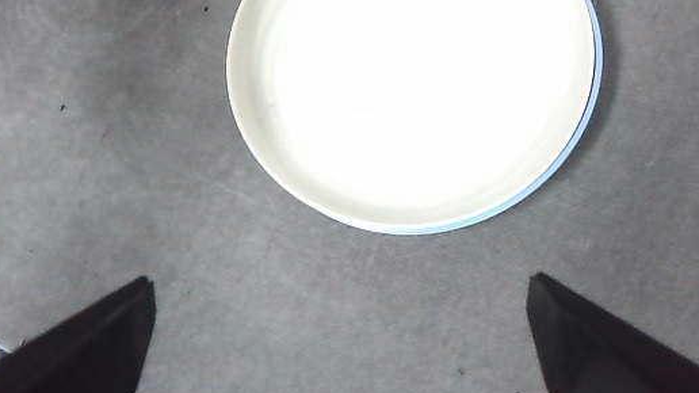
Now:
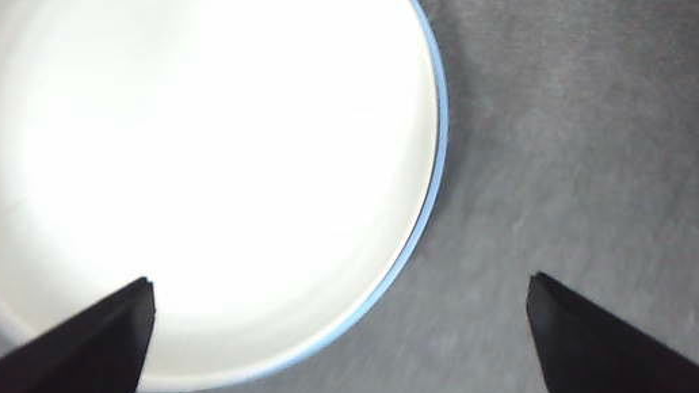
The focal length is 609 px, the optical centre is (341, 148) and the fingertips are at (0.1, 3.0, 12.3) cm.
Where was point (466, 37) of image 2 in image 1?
[617, 26]
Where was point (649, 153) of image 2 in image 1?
out of view
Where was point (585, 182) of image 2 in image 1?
out of view
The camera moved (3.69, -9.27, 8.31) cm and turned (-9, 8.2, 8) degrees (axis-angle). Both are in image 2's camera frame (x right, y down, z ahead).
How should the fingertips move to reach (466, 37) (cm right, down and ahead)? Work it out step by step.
Same point in image 1: (617, 26)
Lens distortion: small
Corrected for the turn = (617, 26) rotated by (9, -8.2, -8) degrees = (503, -100)
Shift in y = -100 - 37 = -137 px
Pixels from centre = -100 - 148 = -248 px
Depth = (focal length * move down - pixels from centre * move ahead) / shift = (609 * (-9.27) - (-248) * 8.31) / (-137) = (-5645.43 - (-2060.88)) / (-137) = -3584.55 / (-137) = 26.2 cm
Right of the camera = (x - centre x) * depth / focal length = (466 - 341) * 26.2 / 609 = 5.4 cm
Down from the camera = (y - centre y) * depth / focal length = (37 - 148) * 26.2 / 609 = -4.8 cm
From the fingertips = (right, down, depth) - fingertips = (5.4, -4.8, 26.2) - (0.1, 3.0, 12.3) = (5.3, -7.8, 13.9) cm
Between the fingers? no
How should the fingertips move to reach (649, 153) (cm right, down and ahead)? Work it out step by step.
Same point in image 1: out of view, so can't triangulate
Depth by eye ~ 24.7 cm
Right of the camera = (x - centre x) * depth / focal length = (649 - 341) * 24.7 / 609 = 12.5 cm
Down from the camera = (y - centre y) * depth / focal length = (153 - 148) * 24.7 / 609 = 0.2 cm
From the fingertips = (right, down, depth) - fingertips = (12.5, 0.2, 24.7) - (0.1, 3.0, 12.3) = (12.4, -2.8, 12.4) cm
Between the fingers? no
